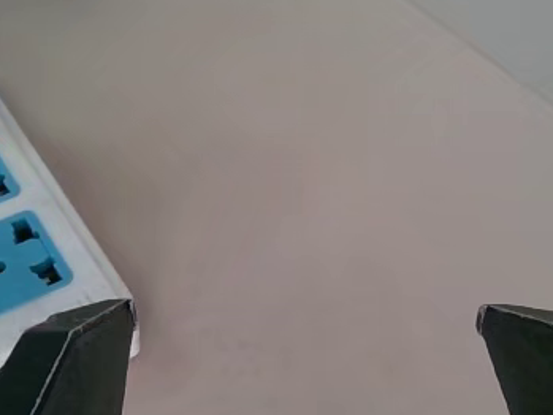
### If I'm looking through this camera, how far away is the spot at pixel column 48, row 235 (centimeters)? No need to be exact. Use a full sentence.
The estimated depth of the spot at pixel column 48, row 235 from the camera is 19 centimeters.

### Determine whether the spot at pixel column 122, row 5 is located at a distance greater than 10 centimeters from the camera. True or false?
true

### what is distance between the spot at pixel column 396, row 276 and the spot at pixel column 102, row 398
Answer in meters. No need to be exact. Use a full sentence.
The 3D distance between the spot at pixel column 396, row 276 and the spot at pixel column 102, row 398 comes to 0.17 meters.

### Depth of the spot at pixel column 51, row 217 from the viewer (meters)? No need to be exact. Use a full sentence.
The spot at pixel column 51, row 217 sits 0.19 meters from the camera.

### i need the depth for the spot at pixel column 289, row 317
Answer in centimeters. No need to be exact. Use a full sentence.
The z-distance from the camera to the spot at pixel column 289, row 317 is 22 centimeters.

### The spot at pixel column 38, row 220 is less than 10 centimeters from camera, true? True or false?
false

